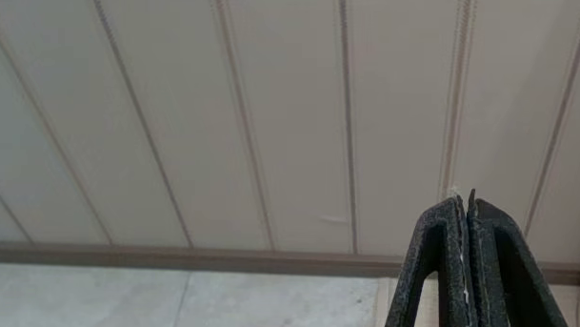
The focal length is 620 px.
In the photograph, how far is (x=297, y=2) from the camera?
2.085 feet

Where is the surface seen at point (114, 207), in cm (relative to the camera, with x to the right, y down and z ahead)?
(-22.8, 6.2, 90.0)

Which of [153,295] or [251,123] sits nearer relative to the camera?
[251,123]

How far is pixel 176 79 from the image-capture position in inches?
28.60

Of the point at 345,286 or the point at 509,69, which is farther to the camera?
the point at 345,286

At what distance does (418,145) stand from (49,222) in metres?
0.533

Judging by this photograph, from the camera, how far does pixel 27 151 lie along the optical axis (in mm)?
840

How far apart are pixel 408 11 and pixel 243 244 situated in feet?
1.458

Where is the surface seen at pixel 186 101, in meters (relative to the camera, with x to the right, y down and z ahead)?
(-0.110, -0.066, 0.747)

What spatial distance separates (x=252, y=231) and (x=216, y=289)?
0.107 meters

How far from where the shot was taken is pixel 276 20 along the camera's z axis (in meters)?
0.655

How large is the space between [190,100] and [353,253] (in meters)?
0.324

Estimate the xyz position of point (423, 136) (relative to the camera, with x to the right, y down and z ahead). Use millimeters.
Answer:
(158, -32, 729)

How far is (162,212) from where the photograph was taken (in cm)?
89.4

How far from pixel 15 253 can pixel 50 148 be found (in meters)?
0.246

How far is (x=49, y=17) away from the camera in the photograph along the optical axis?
2.283ft

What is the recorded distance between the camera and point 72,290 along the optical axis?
0.959m

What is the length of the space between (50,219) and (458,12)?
0.628 meters

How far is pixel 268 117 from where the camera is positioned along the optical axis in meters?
0.745

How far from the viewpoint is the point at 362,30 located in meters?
0.645

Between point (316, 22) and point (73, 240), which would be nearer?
point (316, 22)
